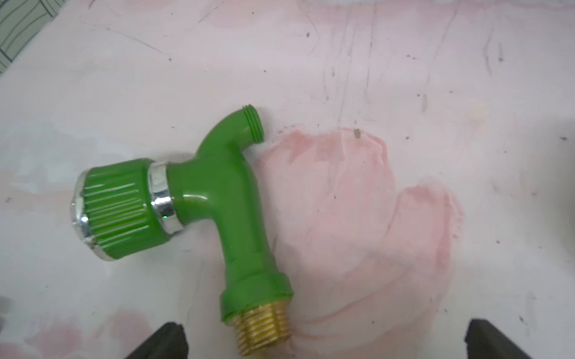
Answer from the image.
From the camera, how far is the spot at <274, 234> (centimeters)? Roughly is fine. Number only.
14

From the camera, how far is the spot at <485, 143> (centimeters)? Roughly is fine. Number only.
14

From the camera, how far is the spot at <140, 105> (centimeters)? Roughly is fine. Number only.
20

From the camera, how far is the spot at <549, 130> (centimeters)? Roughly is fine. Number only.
14

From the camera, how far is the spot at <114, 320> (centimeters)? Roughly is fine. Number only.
14

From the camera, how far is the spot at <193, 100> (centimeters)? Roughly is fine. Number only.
19

